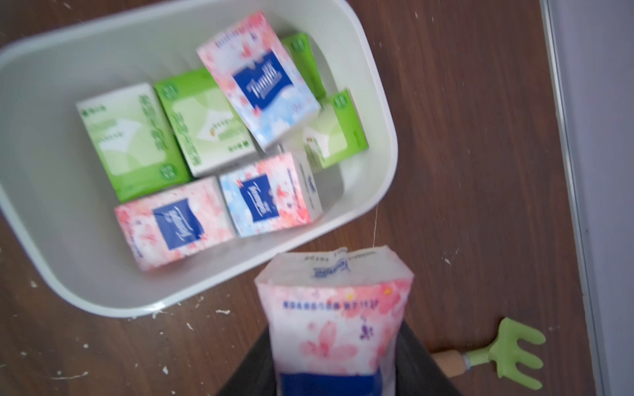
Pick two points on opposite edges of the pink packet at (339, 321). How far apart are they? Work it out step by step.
Actual size ≈ 4.2 cm
Edge pixels: (268, 321), (402, 321)
Size in pixels = 402 - 268 = 134 px
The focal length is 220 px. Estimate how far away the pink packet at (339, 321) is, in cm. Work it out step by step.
Depth = focal length * actual size / size in pixels = 220 * 4.2 / 134 = 6.9 cm
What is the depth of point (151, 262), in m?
0.173
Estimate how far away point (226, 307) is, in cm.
21.8
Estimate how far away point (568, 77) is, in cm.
27.6
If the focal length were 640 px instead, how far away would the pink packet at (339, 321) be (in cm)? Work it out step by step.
Depth = focal length * actual size / size in pixels = 640 * 4.2 / 134 = 20.1 cm
